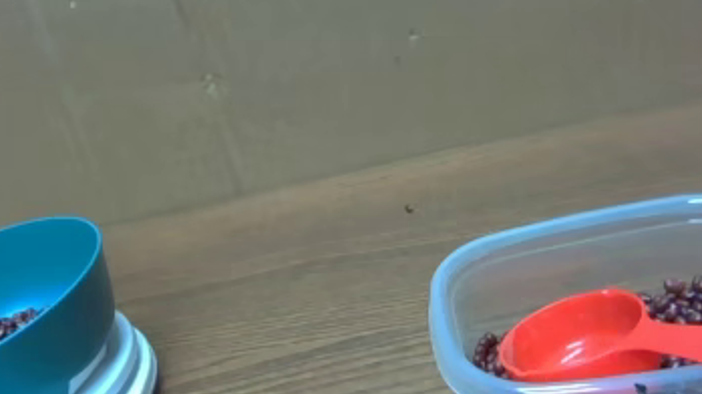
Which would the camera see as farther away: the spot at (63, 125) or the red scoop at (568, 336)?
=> The spot at (63, 125)
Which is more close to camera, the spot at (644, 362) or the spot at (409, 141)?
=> The spot at (644, 362)
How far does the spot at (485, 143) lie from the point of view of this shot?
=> 61.5 cm
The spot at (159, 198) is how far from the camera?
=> 65.4 cm
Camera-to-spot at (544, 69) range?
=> 58.9 cm
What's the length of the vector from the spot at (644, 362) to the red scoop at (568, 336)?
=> 6.4 cm
